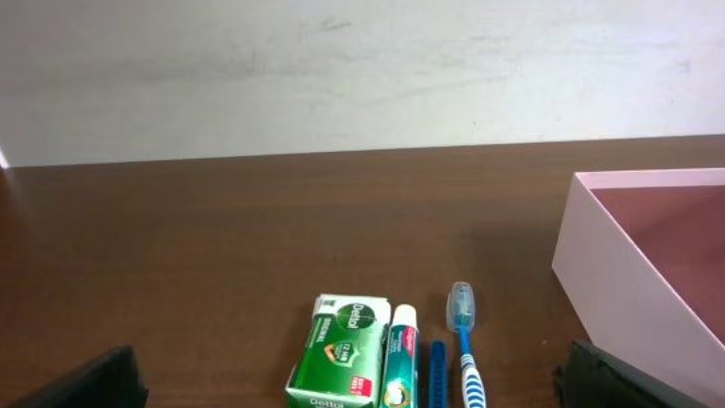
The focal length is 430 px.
Quick one: depth of pixel column 593, row 260? Answer in meters.
Answer: 0.310 metres.
From this vantage point, how far off is pixel column 715, row 159? Answer in meters.
Answer: 0.560 metres.
Is pixel column 416, row 280 less than 0.52 metres out from the lens? Reply YES or NO.
Answer: YES.
What's the depth to pixel column 579, row 270? Answer in meters.
Answer: 0.335 metres.
